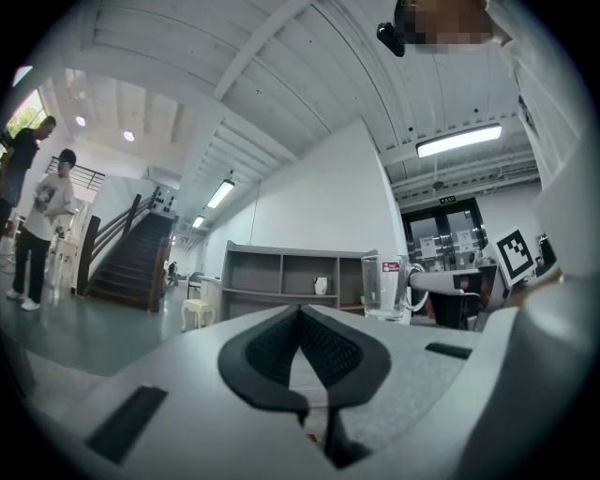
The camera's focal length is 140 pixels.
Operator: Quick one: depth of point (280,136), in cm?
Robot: It's 160.0 centimetres away.
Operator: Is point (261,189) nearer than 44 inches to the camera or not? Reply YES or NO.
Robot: NO.
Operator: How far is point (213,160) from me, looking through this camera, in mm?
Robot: Close to 2045 millimetres.
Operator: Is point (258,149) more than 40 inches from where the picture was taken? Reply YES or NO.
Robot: YES.
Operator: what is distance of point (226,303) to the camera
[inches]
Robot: That's 28.6 inches.
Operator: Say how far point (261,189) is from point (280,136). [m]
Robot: About 1.092 metres, straight-line.
